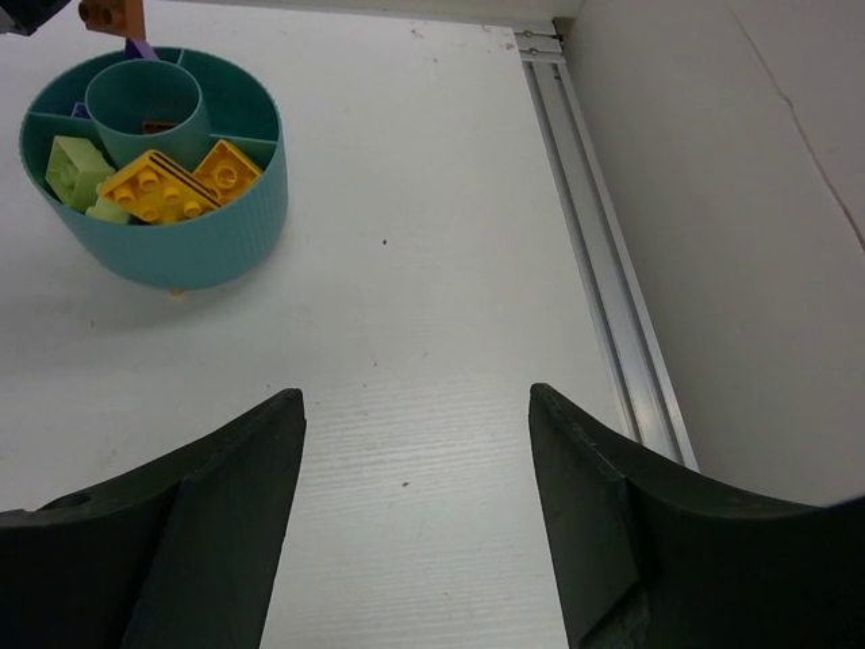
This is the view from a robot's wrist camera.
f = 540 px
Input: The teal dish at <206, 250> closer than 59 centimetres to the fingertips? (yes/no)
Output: Yes.
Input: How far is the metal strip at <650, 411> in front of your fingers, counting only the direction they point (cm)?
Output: 13.5
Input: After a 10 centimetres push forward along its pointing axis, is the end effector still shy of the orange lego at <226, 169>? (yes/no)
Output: Yes.
